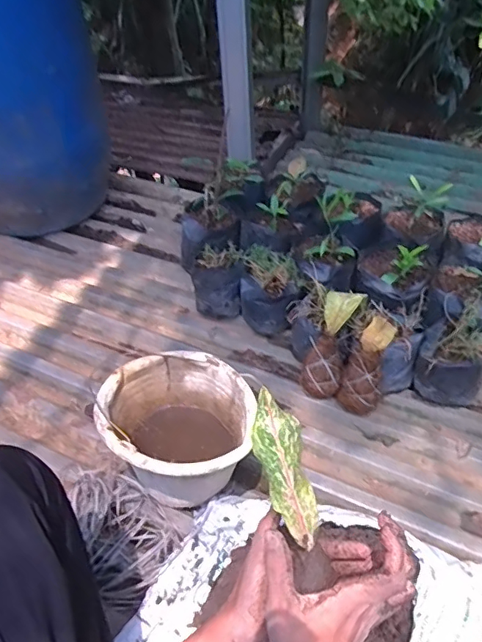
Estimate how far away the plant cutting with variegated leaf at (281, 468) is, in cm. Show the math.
Opposite edges: (264, 386), (299, 546)
Physical size ≈ 14.1 cm
Apparent size = √((299 - 264)² + (546 - 386)²) = 164 px
Focal length ≈ 510 px
Distance from the camera = focal length · physical size / apparent size = 510 · 14.1 / 164 = 43.8 cm
